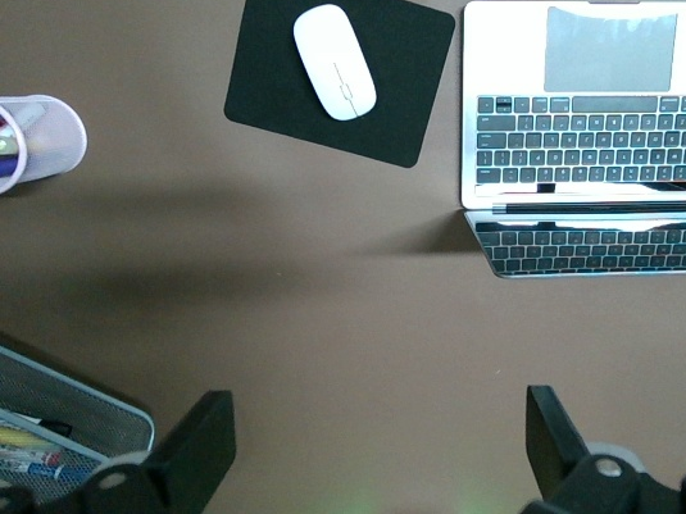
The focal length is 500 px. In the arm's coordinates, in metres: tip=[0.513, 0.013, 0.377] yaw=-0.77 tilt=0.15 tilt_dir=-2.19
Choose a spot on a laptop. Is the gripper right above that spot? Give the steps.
Laptop: at (603, 109)
Where the gripper would land: (396, 186)
Error right in the picture ≈ 0.218 m
Error up in the picture ≈ 0.077 m
Picture right, in the arm's axes = (cos(yaw), sin(yaw)) = (cos(-0.77), sin(-0.77)) = (0.718, -0.696)
Picture up, in the arm's axes = (-sin(yaw), cos(yaw)) = (0.696, 0.718)
Move = error right · picture right + error up · picture up = 0.218 · (0.718, -0.696) + 0.077 · (0.696, 0.718) = (0.210, -0.096) m
Target = tip + move = (0.513, 0.013) + (0.210, -0.096) = (0.723, -0.083) m
Distance to move = √(0.210² + (-0.096)²) = 0.231 m
Lined up (within 0.02 m)? 0.231 ≥ 0.02, so no
